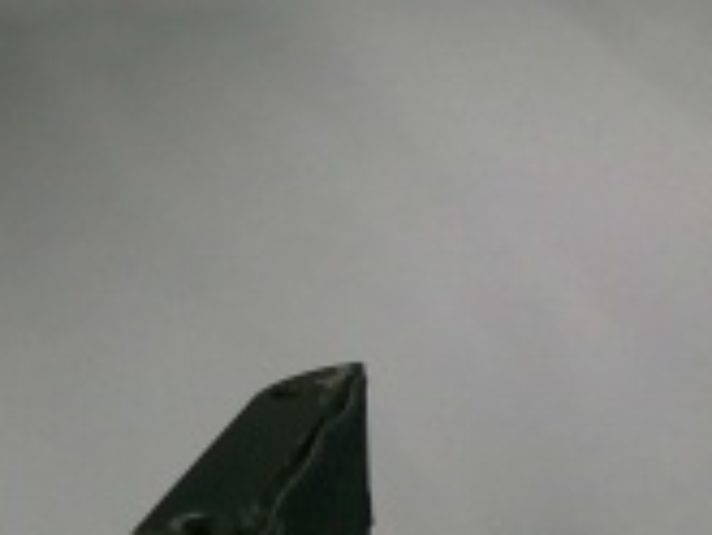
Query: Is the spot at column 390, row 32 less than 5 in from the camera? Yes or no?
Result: no
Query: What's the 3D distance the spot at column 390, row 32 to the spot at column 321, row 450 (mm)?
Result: about 242 mm
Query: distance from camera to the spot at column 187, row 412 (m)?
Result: about 0.228 m
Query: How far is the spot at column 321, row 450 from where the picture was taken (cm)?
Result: about 8.7 cm
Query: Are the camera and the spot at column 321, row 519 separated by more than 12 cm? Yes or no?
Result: no
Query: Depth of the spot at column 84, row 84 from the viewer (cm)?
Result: about 32.9 cm
